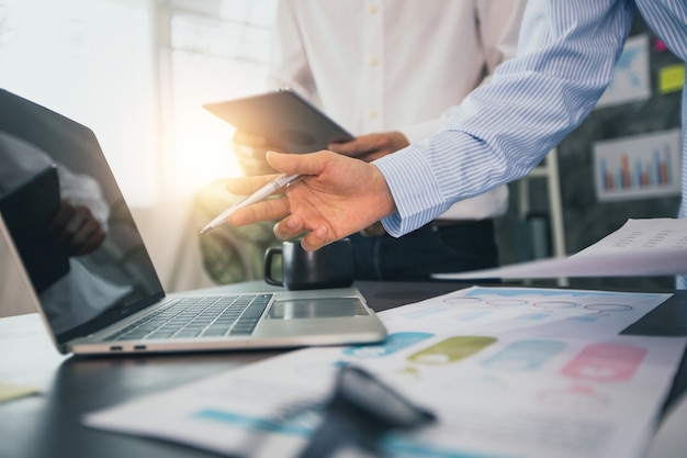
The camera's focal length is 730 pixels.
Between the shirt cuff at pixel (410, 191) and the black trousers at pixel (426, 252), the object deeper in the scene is the black trousers.
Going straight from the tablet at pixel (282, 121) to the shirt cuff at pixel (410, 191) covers 312 mm.
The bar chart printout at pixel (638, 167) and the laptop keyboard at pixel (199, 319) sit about 1759 mm from each other.
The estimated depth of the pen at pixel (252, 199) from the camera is 780 mm.
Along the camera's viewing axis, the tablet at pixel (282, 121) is 1068 mm out.
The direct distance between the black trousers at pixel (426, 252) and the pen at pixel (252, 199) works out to 523 mm.
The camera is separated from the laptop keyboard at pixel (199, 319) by 714 mm.
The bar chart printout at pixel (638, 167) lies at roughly 2134 mm from the camera.
